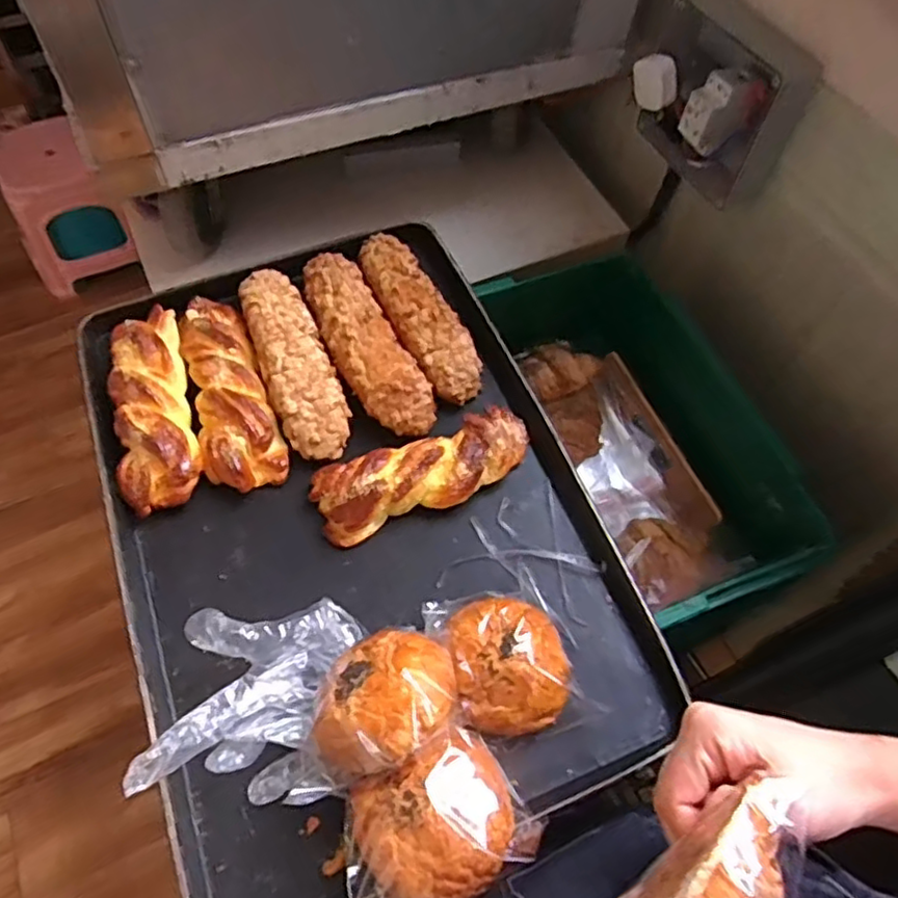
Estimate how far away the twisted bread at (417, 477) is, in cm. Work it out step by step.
Opposite edges: (319, 513), (527, 432)
Real span: about 20.6 cm
Apparent span = sqrt((527 - 319)^2 + (513 - 432)^2) = 223 px
Focal length: about 680 px
Distance from the camera = focal length * real span / apparent span = 680 * 20.6 / 223 = 62.8 cm
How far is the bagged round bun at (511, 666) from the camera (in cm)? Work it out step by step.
Opposite edges: (475, 597), (535, 733)
Real span: about 11.9 cm
Apparent span = sqrt((535 - 475)^2 + (733 - 597)^2) = 149 px
Distance from the camera = focal length * real span / apparent span = 680 * 11.9 / 149 = 54.3 cm
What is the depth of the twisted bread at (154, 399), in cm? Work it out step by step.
Opposite edges: (132, 319), (167, 508)
Real span: about 18.6 cm
Apparent span = sqrt((167 - 132)^2 + (508 - 319)^2) = 192 px
Distance from the camera = focal length * real span / apparent span = 680 * 18.6 / 192 = 65.9 cm
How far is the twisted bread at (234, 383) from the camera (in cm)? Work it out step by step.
Opposite edges: (209, 298), (246, 493)
Real span: about 19.6 cm
Apparent span = sqrt((246 - 209)^2 + (493 - 298)^2) = 198 px
Distance from the camera = focal length * real span / apparent span = 680 * 19.6 / 198 = 67.3 cm
